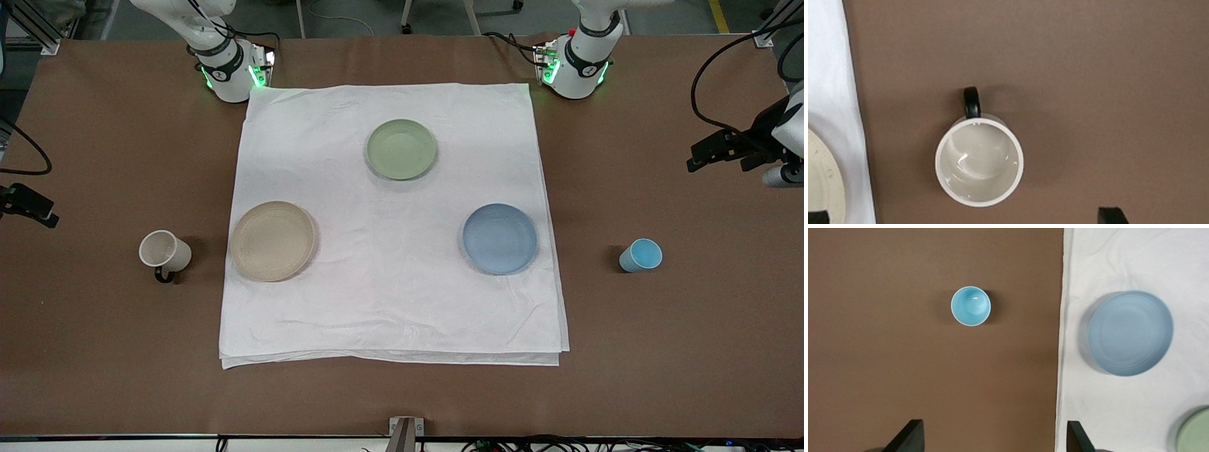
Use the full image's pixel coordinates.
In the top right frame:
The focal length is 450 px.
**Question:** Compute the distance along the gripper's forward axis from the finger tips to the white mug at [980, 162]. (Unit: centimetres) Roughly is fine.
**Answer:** 39 cm

